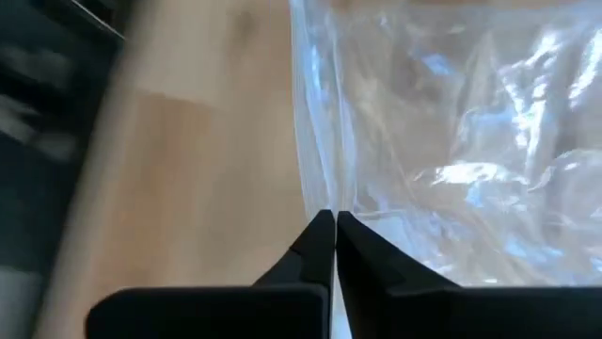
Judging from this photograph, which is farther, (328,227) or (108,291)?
(108,291)

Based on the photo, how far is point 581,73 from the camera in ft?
0.50

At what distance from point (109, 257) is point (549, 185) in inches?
8.78

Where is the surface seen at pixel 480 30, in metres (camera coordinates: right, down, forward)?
(0.090, -0.072, 0.157)

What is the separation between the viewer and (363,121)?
0.15 meters

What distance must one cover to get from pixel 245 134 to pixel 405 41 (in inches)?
3.78

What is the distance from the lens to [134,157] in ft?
0.52

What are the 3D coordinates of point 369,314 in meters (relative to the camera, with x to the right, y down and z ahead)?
(0.014, 0.032, 0.067)

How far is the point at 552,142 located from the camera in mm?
150

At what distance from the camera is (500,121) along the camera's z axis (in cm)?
15.2

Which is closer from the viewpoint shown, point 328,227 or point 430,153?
point 328,227

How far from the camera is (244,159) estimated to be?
15.5cm

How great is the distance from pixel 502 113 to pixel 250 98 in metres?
0.13

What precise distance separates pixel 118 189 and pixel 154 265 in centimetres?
4.3

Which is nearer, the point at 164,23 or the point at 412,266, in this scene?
the point at 412,266

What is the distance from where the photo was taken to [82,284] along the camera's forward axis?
0.501 feet

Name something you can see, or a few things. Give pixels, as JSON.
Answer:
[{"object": "empty clear bag", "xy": [451, 141]}]

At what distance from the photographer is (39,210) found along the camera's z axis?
15.1 cm
